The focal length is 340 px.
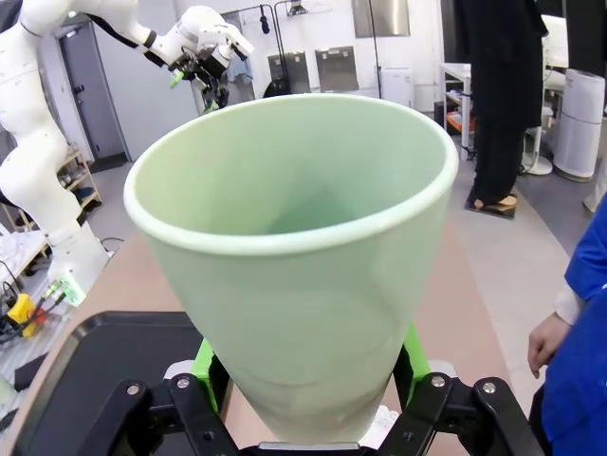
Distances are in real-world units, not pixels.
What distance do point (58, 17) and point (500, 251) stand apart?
202.4 centimetres

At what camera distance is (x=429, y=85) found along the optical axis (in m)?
3.423

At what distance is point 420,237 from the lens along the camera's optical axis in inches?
2.47

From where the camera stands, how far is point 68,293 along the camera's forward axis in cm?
65.3

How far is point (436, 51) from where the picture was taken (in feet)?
10.468

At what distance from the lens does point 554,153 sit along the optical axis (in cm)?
223.6

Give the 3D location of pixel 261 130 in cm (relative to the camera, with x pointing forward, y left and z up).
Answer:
(11.2, 1.5, 3.7)

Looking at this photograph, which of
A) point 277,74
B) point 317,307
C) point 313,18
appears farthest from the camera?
point 277,74

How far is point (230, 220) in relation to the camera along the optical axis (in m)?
0.120

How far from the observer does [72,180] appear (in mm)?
2674

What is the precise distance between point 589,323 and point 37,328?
105.6 centimetres

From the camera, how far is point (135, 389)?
0.295 feet

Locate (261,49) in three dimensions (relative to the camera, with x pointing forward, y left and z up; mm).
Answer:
(3330, 482, 2054)

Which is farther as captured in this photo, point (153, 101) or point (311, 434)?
point (153, 101)

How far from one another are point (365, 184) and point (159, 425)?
10.4cm

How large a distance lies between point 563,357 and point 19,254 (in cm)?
135.9

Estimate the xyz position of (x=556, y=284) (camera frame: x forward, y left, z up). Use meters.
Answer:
(1.391, -1.248, -0.223)

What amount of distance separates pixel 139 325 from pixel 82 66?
15.741ft

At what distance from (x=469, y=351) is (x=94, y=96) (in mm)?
5005

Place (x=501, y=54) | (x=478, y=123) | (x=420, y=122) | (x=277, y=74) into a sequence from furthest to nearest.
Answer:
(x=277, y=74) → (x=478, y=123) → (x=501, y=54) → (x=420, y=122)

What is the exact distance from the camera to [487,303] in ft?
4.635

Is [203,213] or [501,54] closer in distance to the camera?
[203,213]

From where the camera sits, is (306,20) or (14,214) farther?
(306,20)
